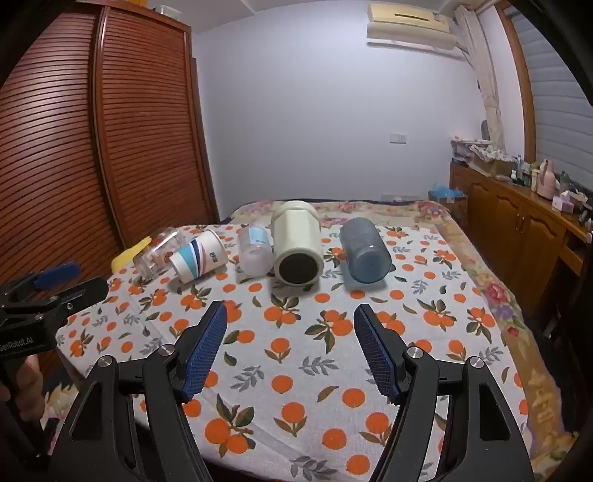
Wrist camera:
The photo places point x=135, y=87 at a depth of 0.687 m.
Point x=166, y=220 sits 1.052 m from the camera.
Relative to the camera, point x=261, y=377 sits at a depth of 0.200 m.
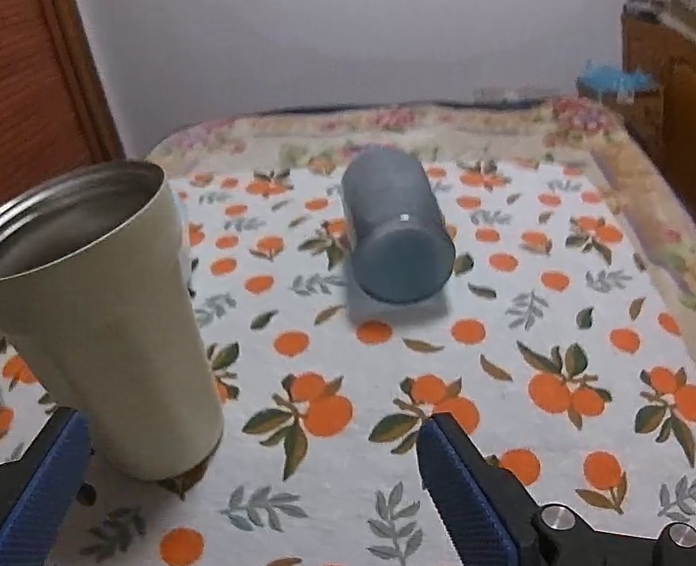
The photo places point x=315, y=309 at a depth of 0.310 m.
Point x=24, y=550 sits 0.064 m from the camera.
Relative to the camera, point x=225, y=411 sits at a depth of 0.247 m.
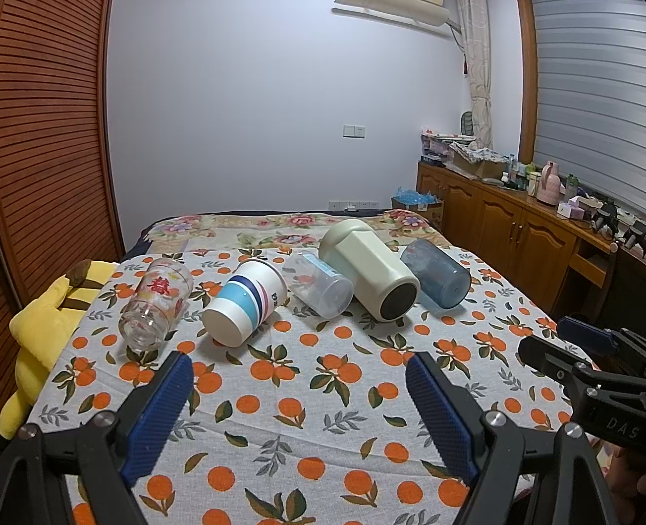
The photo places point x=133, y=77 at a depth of 1.585 m.
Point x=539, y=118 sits 1.568 m from the camera.
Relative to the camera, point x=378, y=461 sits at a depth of 0.199 m.
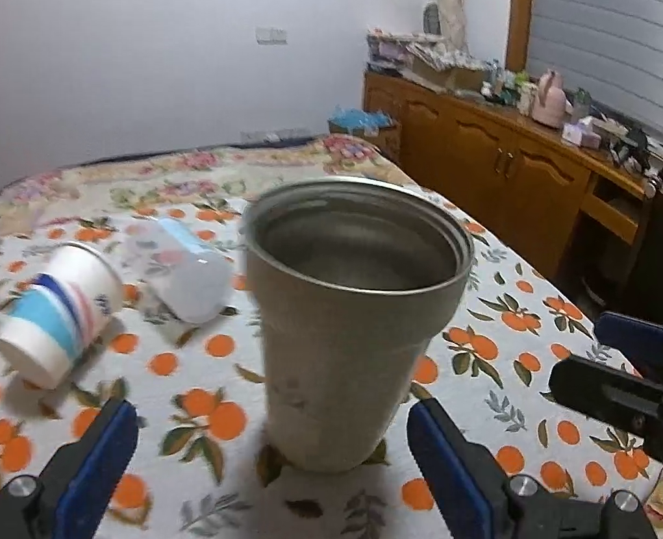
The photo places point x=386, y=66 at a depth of 2.100 m.
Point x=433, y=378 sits 0.267 m from the camera.
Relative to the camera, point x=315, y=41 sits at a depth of 2.056 m.
